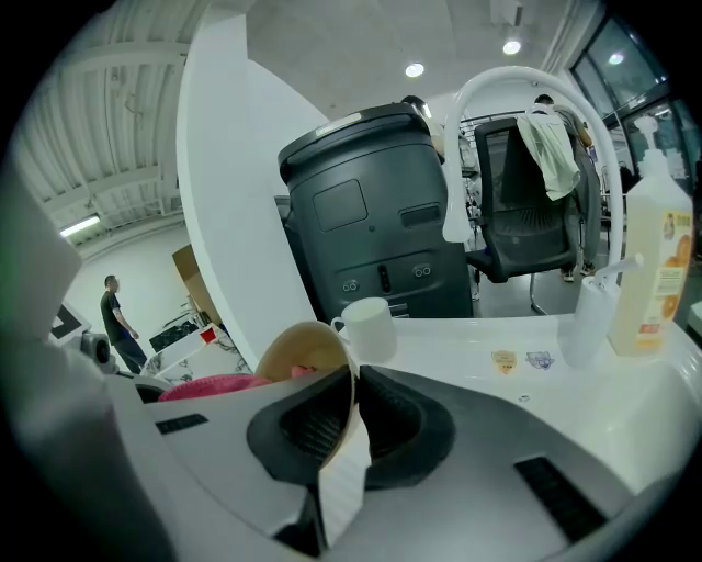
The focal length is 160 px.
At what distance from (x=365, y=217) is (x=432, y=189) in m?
0.217

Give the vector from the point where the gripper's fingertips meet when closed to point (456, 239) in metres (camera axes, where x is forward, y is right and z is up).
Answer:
(0.050, 0.114, 0.100)

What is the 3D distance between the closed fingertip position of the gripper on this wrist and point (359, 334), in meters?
0.165

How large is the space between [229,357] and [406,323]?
726mm

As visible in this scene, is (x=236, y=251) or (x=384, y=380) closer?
(x=384, y=380)

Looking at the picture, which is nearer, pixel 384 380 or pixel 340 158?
pixel 384 380

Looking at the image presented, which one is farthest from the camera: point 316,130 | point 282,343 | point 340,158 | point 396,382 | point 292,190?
point 292,190

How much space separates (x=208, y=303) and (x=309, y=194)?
1385 millimetres

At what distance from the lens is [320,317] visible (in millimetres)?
666

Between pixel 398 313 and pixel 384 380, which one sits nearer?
pixel 384 380

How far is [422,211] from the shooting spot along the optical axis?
1.448ft

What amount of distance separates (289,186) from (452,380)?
0.720 metres

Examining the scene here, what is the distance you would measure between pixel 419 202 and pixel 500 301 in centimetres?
133.2

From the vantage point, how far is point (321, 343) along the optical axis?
130 mm

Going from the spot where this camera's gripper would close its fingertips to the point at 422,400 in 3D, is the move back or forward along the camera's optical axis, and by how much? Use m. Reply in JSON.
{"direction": "back", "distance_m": 0.047}

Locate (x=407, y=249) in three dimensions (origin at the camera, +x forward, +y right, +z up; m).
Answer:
(0.476, 0.156, 0.102)

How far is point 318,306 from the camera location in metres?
0.654

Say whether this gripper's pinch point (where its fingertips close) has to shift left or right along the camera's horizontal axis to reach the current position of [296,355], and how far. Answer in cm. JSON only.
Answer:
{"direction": "left", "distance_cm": 4.6}

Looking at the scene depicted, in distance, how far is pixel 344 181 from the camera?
17.86 inches

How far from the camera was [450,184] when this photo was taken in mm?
141

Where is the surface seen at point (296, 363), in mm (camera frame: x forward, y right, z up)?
(142, -54, -74)

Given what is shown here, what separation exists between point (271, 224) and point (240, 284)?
0.205 meters

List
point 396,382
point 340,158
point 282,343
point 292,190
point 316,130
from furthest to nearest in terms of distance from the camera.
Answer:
point 292,190 → point 340,158 → point 316,130 → point 282,343 → point 396,382

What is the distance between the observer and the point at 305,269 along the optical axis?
643 mm

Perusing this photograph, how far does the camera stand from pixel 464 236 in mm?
151

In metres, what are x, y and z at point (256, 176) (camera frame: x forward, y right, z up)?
(0.414, -0.301, 0.331)

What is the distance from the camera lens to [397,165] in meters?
0.414
